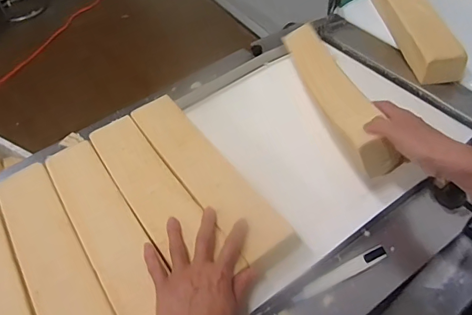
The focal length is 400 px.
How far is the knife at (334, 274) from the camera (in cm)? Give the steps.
Edges: (292, 300), (386, 251)
Actual span across the view ≈ 13.9 cm
Span in the image = √((386 − 292)² + (300 − 251)²) = 106 px
Depth = focal length × actual span / span in the image = 400 × 13.9 / 106 = 52.5 cm
